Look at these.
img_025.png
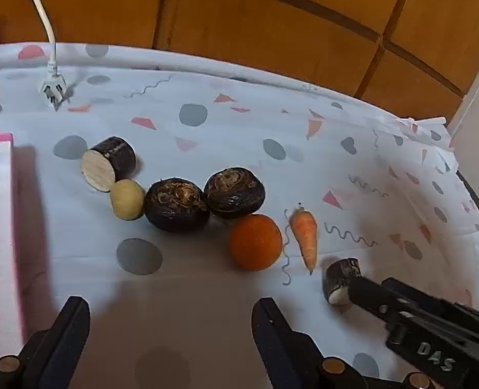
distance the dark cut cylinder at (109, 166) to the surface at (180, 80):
23.1cm
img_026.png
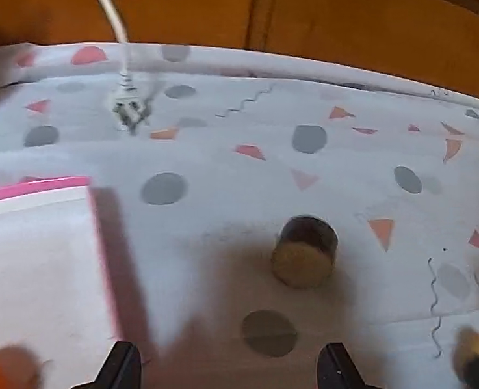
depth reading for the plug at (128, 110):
32.6cm
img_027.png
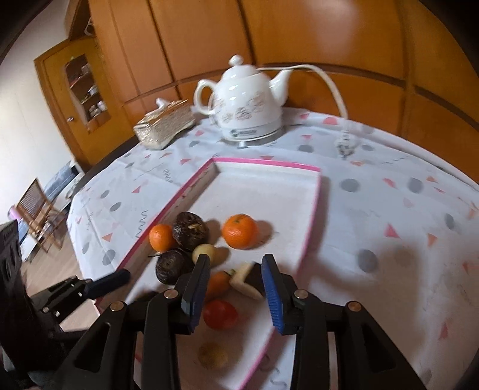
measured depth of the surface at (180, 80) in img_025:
39.5cm
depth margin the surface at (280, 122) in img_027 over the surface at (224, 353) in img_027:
25.5cm
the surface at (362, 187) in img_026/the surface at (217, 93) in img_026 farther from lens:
the surface at (217, 93) in img_026
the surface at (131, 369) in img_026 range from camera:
10.4cm
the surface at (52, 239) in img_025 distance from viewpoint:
17.7cm
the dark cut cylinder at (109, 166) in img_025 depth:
20.6cm
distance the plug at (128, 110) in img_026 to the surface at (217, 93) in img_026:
10.3cm
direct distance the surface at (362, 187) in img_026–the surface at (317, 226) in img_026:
10.6cm
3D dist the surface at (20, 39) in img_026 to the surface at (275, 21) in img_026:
28.3cm
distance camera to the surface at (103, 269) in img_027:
22.6cm
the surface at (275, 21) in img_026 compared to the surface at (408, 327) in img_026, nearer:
the surface at (408, 327) in img_026
